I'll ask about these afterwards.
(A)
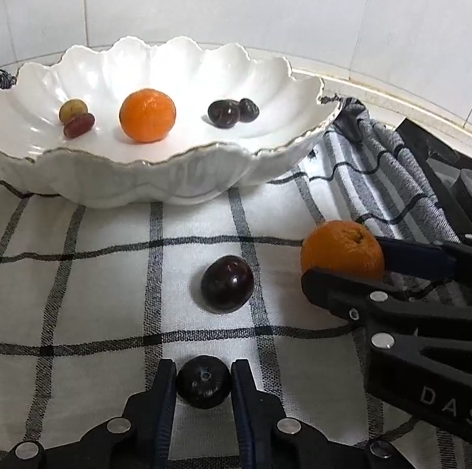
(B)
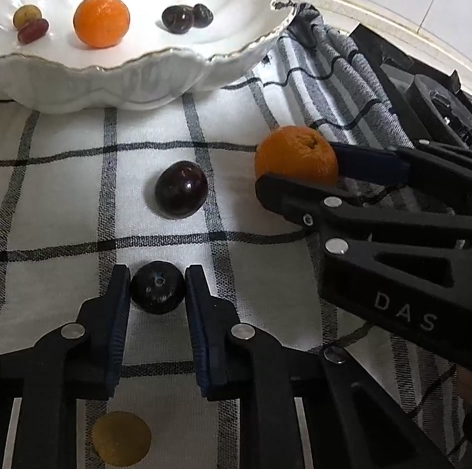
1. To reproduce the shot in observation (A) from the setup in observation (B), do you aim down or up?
up
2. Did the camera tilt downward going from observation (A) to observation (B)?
yes
